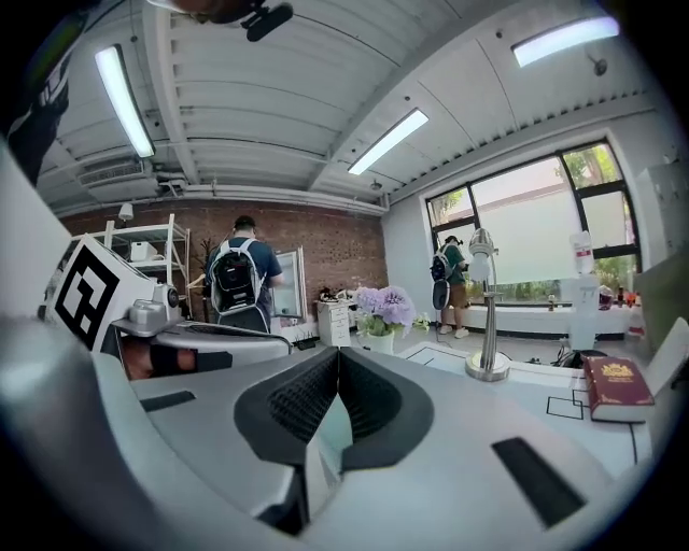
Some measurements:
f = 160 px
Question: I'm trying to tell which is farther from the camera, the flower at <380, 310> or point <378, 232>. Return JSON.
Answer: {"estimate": "point <378, 232>"}

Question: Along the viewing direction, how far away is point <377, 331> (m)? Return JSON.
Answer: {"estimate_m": 0.314}

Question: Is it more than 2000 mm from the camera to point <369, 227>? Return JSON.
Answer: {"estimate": true}

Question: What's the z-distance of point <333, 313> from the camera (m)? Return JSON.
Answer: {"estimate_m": 2.343}

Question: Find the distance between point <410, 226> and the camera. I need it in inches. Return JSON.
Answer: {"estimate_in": 122.7}

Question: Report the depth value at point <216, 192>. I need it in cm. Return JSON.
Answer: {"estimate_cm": 186.1}

